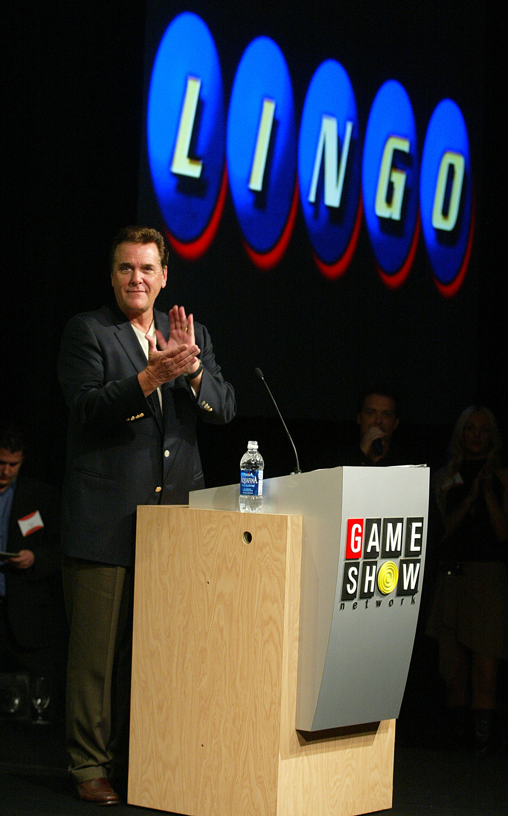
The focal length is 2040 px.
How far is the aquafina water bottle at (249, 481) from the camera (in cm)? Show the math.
Edges: (253, 440), (250, 511)
Actual size across the view ≈ 20.0 cm
Apparent size = √((253 - 250)² + (511 - 440)²) = 71 px
Depth = focal length × actual size / apparent size = 2040 × 20.0 / 71 = 574.6 cm
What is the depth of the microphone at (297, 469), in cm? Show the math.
Edges: (259, 367), (299, 473)
Actual size across the view ≈ 32.5 cm
Apparent size = √((299 - 259)² + (473 - 367)²) = 113 px
Depth = focal length × actual size / apparent size = 2040 × 32.5 / 113 = 586.7 cm
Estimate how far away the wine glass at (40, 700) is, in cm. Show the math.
Edges: (40, 676), (40, 725)
Actual size across the view ≈ 20.8 cm
Apparent size = 725 - 676 = 49 px
Depth = focal length × actual size / apparent size = 2040 × 20.8 / 49 = 866.0 cm
